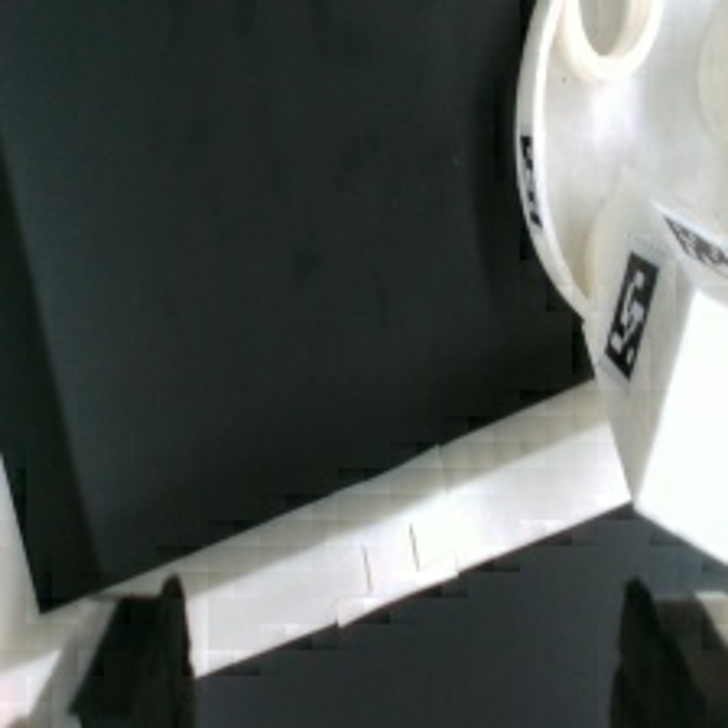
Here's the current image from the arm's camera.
(1) How far does the camera sit from the surface at (622, 313)?
Solution: 16.6 centimetres
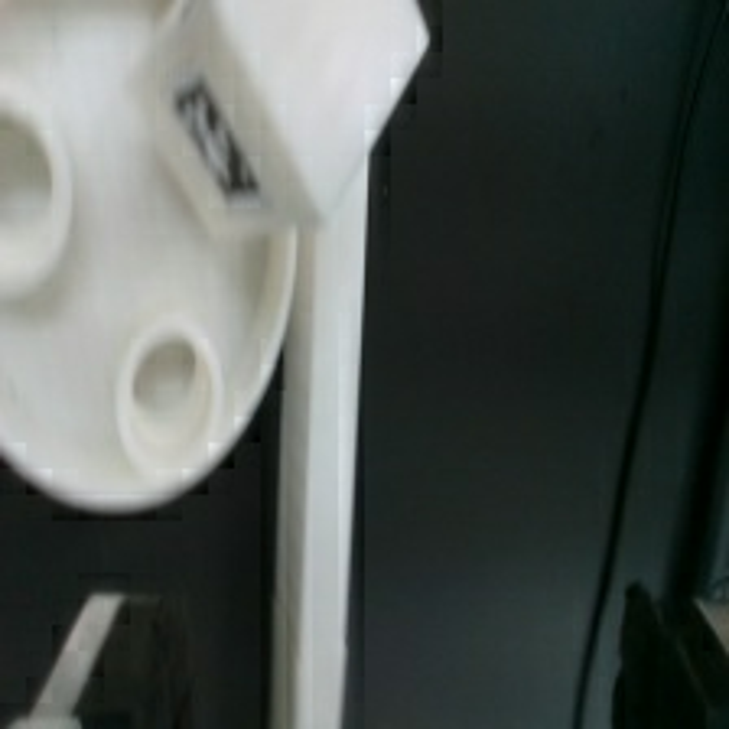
(2) How far does the camera sit from the surface at (427, 349)?
Solution: 25.2 centimetres
